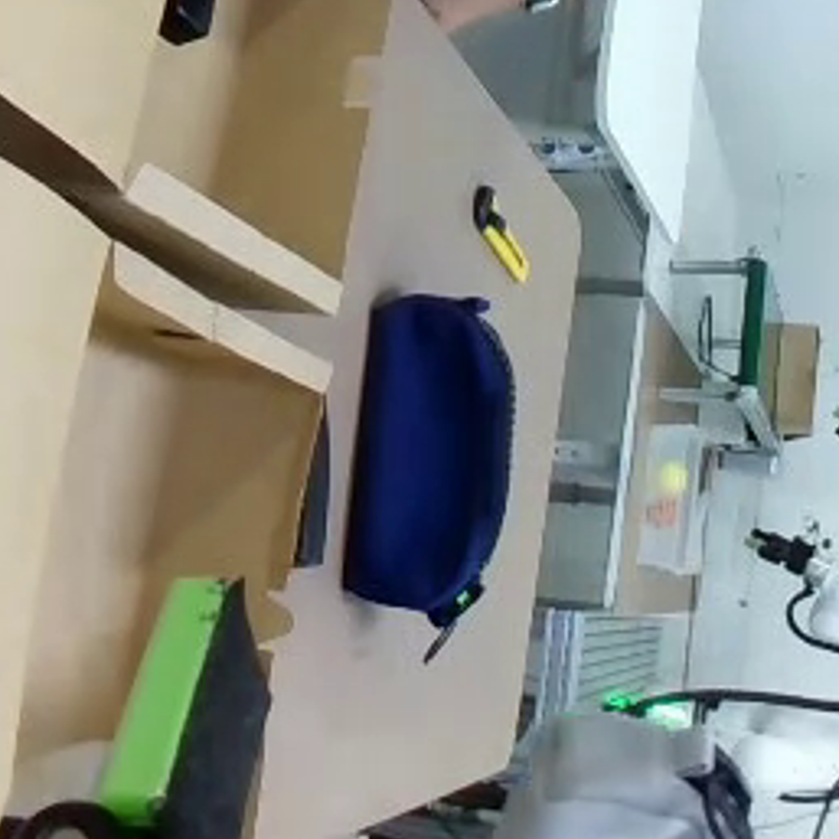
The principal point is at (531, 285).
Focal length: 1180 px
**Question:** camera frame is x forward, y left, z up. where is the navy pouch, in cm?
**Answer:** (82.5, 6.2, -7.4)

